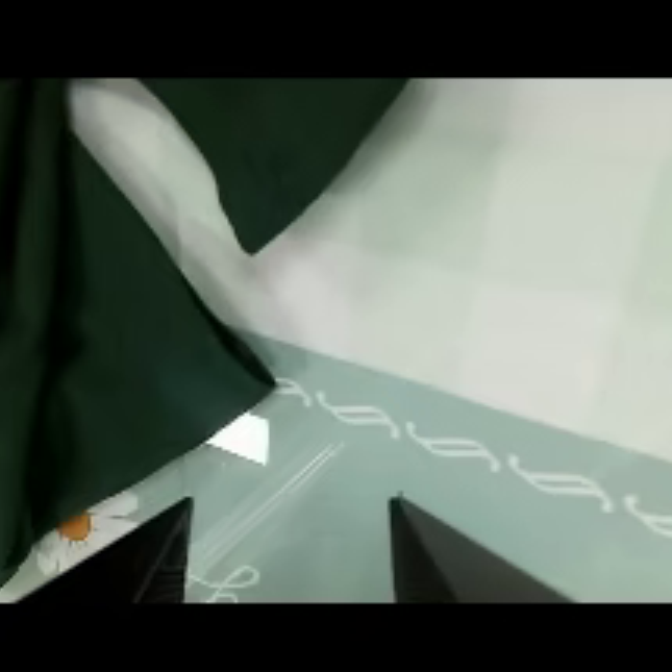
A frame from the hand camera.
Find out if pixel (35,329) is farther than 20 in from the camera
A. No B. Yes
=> A
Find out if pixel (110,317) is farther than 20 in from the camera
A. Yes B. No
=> B
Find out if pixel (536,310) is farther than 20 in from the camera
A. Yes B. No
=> B
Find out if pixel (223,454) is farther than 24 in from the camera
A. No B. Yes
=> A
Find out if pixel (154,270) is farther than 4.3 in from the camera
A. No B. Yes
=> B
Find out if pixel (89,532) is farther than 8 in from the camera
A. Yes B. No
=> A
